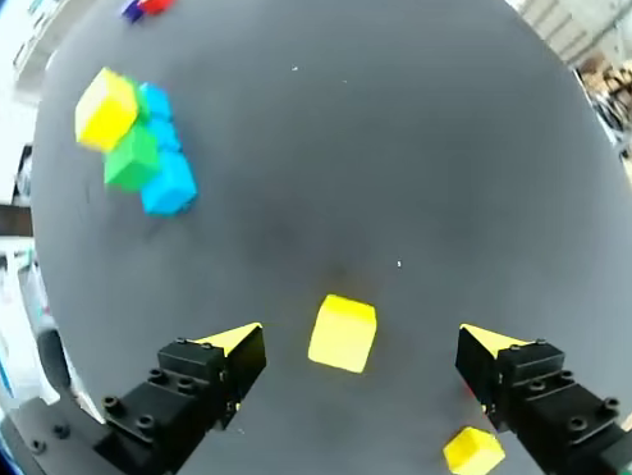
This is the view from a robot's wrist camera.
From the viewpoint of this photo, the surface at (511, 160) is 5.5 inches away.
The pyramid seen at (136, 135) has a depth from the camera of 5.1 inches.
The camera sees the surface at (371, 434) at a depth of 6.2 inches.
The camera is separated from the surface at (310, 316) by 6.5 inches.
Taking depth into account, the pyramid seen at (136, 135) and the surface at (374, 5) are 8.0 inches apart.
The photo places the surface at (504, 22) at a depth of 5.3 inches.
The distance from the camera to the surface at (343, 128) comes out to 6.3 inches.
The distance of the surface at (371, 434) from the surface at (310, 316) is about 4.1 inches.
